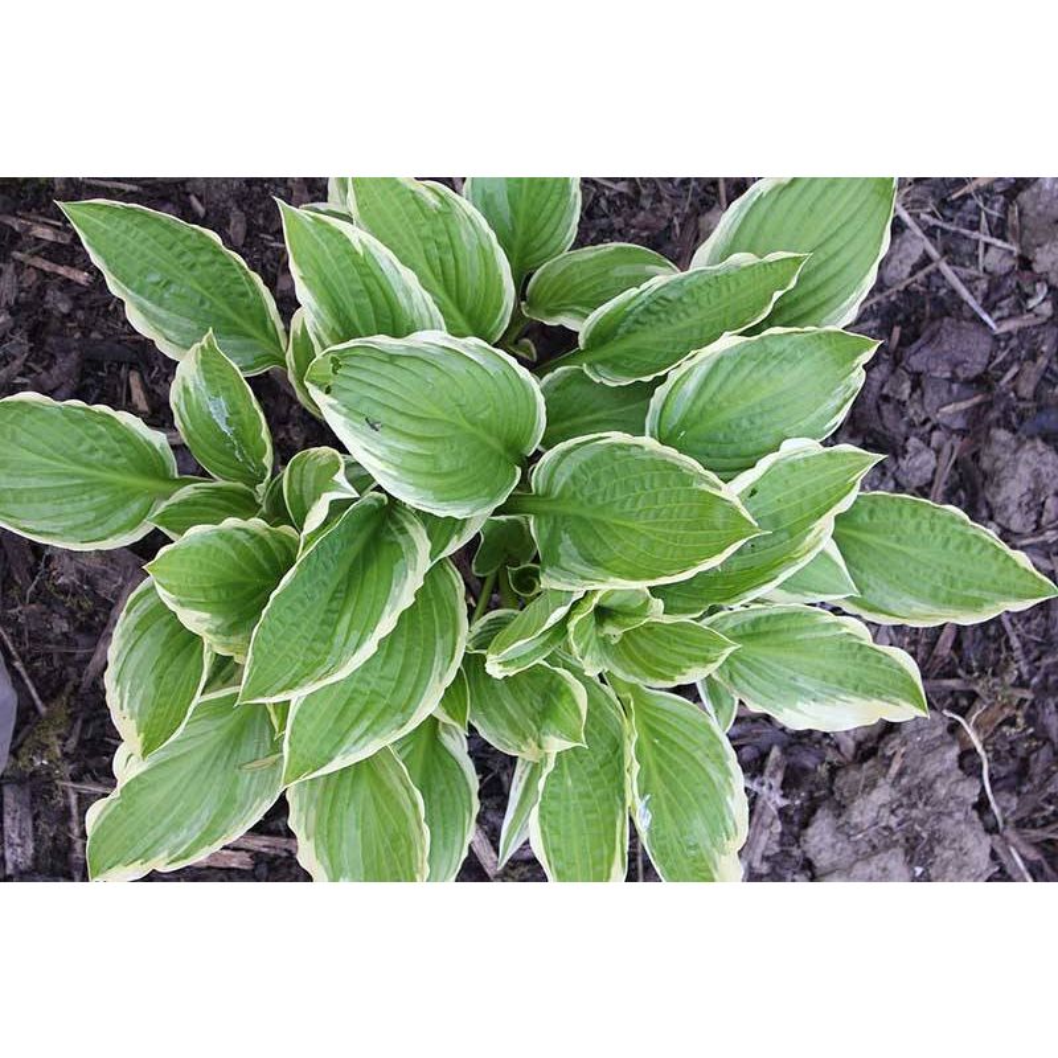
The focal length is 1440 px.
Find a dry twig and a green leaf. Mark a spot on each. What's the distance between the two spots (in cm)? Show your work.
Dry twig: at (946, 267), depth ≈ 87.9 cm
Green leaf: at (627, 513), depth ≈ 69.8 cm
Difference in the image plane ≈ 25.6 cm
Depth difference = 87.9 - 69.8 = 18.1 cm
Distance = √(difference in the image plane² + depth difference²) = √(25.6² + 18.1²) = 31.4 cm
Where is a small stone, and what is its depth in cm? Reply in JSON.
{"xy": [951, 351], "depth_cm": 87.8}
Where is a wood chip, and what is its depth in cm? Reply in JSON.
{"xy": [765, 810], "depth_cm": 89.0}
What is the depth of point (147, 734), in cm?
73.4
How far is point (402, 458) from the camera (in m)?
0.678
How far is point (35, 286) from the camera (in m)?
0.861
